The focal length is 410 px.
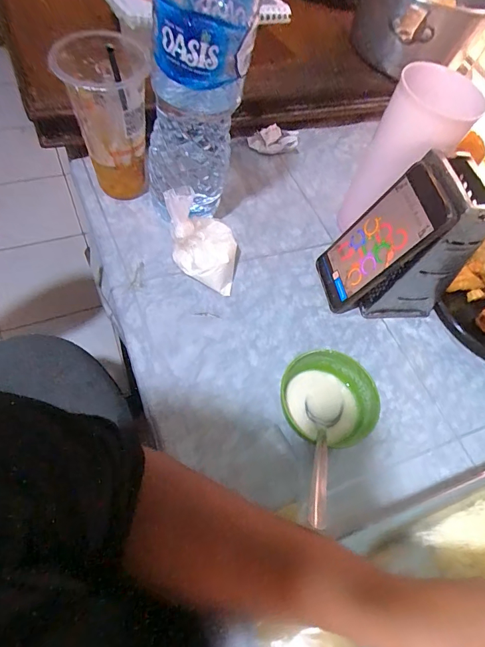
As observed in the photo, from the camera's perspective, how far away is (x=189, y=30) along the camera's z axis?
32.6 centimetres

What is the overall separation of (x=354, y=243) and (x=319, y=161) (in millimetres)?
224

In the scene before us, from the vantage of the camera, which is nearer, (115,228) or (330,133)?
(115,228)

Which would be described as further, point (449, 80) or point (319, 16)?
point (319, 16)

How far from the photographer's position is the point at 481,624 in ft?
0.728

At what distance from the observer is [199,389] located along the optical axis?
406 mm

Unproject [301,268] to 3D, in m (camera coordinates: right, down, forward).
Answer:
(0.074, -0.069, 0.511)

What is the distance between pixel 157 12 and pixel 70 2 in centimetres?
31.5

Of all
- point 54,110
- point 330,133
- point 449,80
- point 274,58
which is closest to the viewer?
point 449,80

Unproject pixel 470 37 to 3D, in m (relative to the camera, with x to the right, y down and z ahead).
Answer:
(0.311, -0.390, 0.561)

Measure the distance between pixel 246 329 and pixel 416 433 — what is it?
20.8 cm

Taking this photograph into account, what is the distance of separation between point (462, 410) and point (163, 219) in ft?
1.337

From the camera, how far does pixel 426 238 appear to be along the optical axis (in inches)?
15.18

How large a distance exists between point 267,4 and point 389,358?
45.1 centimetres

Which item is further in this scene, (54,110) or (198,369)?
(54,110)

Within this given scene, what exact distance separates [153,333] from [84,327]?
90.9 cm

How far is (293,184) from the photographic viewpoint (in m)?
0.563

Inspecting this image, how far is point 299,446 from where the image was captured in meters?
0.389

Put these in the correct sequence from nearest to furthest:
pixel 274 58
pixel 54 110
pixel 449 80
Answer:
pixel 449 80 → pixel 54 110 → pixel 274 58

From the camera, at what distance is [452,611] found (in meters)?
0.227

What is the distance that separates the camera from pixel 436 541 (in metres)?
0.370

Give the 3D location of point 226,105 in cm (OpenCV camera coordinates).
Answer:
(-1.5, -20.6, 38.7)

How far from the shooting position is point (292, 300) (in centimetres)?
48.5
